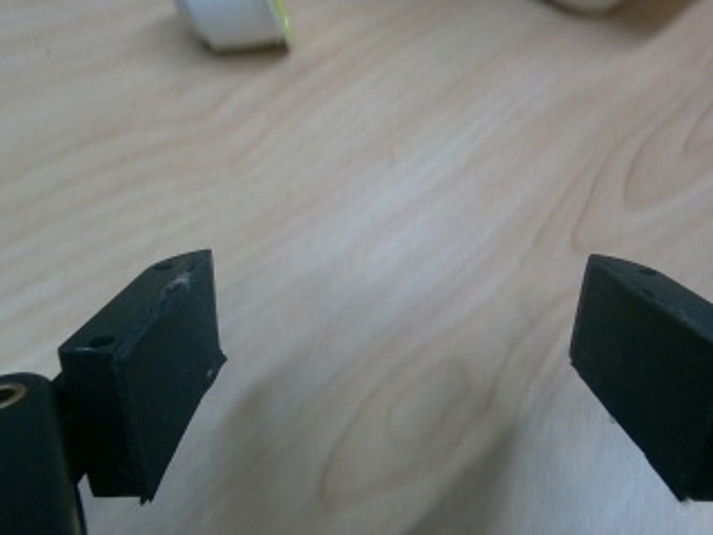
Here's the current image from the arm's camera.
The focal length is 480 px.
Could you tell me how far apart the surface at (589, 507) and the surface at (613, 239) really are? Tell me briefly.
About 3.0 inches.
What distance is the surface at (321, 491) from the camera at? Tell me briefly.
The camera is 4.0 inches from the surface at (321, 491).
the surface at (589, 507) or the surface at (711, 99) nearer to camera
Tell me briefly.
The surface at (589, 507).
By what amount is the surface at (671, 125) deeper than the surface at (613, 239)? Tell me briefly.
I'd say 1.2 inches.
